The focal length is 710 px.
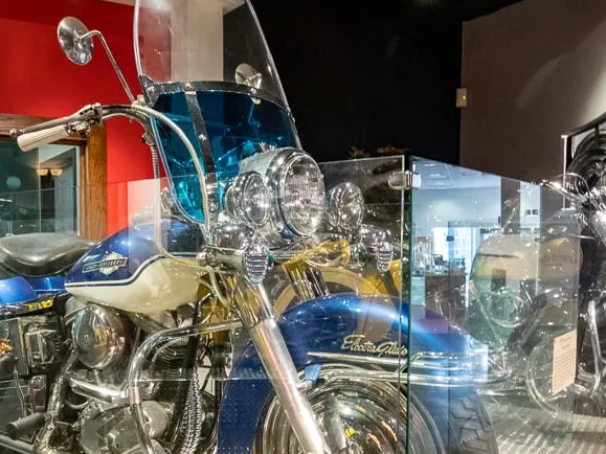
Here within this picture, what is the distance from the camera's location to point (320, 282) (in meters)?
1.87

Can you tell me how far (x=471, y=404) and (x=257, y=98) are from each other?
0.92 metres

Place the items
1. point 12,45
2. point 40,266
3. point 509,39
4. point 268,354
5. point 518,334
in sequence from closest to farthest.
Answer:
point 268,354, point 518,334, point 40,266, point 12,45, point 509,39

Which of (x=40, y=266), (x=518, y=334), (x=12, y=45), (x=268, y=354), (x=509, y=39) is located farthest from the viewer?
(x=509, y=39)

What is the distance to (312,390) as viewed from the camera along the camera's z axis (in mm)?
1560

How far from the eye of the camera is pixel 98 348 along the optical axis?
2112mm

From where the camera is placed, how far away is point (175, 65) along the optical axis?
1.94 metres

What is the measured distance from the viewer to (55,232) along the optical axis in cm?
247

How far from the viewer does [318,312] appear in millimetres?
1617

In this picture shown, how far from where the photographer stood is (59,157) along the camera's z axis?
12.4 feet

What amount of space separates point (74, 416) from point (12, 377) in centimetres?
30

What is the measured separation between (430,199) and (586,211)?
1.91m

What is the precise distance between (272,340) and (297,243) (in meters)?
0.23

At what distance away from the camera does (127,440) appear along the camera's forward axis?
1.98 m

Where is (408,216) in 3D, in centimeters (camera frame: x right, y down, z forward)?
(17, -1, 117)

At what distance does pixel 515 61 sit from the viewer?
5.96 m

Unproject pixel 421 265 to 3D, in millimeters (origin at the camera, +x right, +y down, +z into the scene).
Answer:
(193, 68, 1204)

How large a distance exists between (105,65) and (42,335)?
2.12 m

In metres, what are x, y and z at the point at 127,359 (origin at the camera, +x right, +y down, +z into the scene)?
(-0.55, 0.41, 2.12)

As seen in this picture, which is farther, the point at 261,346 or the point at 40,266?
the point at 40,266

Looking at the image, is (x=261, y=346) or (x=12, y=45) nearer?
(x=261, y=346)

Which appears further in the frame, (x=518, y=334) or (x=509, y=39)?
(x=509, y=39)

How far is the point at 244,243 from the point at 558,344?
1.01 m
